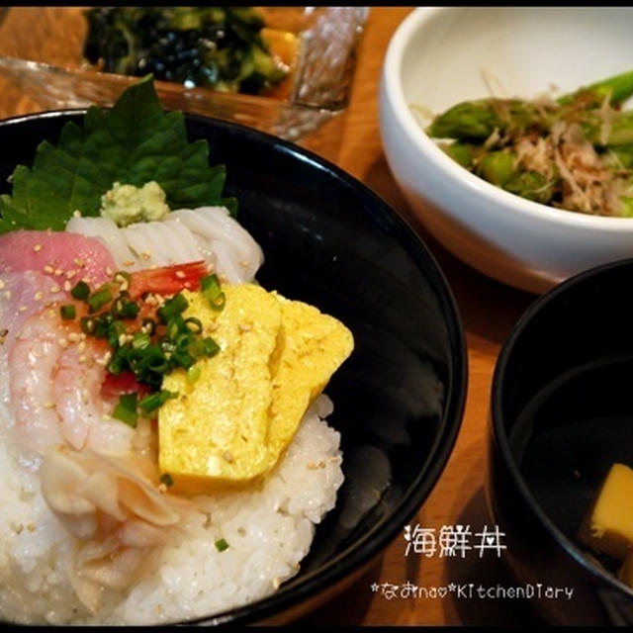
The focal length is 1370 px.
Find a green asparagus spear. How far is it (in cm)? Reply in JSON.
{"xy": [490, 119], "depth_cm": 53.7}
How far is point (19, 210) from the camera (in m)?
0.464
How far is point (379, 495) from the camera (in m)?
0.425
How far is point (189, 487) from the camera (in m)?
0.404
